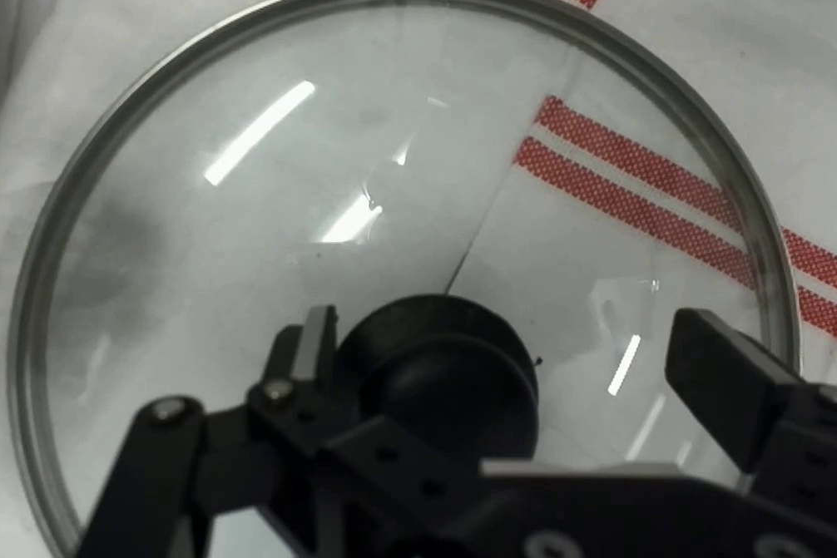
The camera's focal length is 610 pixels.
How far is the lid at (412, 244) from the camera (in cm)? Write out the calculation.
Real span: about 24.4 cm
Endpoints: (19, 285), (768, 207)
Span in the image = sqrt((768 - 19)^2 + (285 - 207)^2) = 753 px
Distance = focal length * real span / span in the image = 610 * 24.4 / 753 = 19.8 cm
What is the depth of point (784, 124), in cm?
20.8
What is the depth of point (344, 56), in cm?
19.8
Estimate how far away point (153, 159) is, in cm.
19.7
